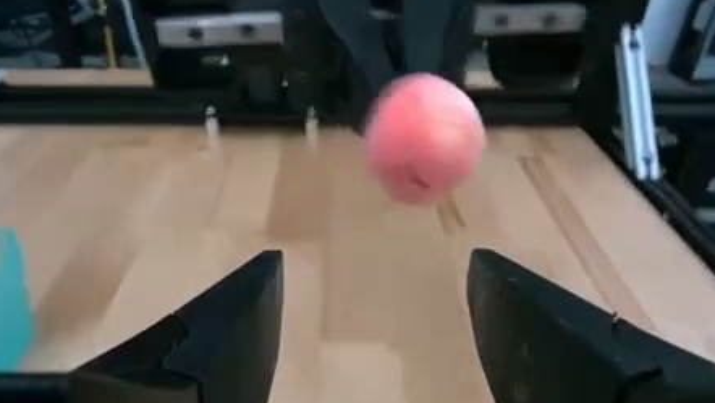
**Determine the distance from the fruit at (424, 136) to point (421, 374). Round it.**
8 inches

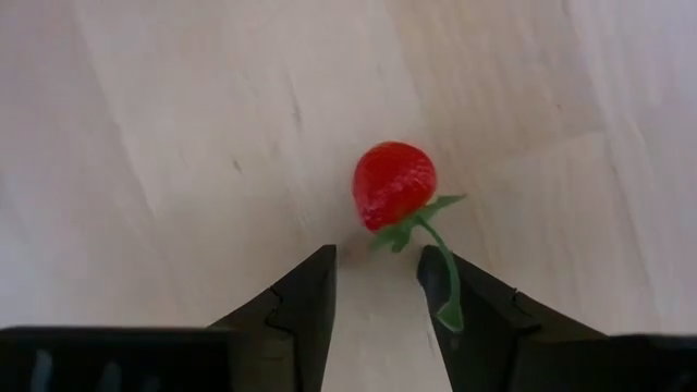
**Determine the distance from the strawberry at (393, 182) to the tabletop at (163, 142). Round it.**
3 inches

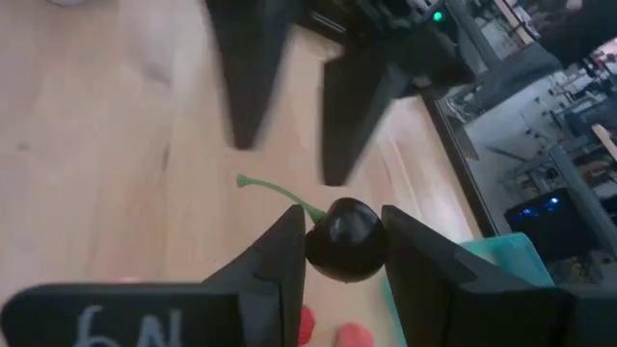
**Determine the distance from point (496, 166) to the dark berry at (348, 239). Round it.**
143 inches

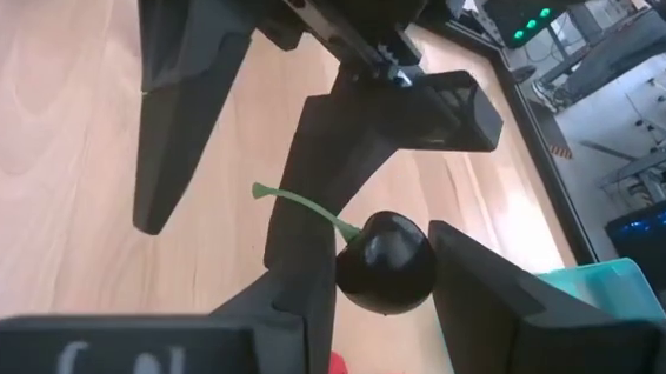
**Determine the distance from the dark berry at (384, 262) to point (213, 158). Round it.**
8 inches

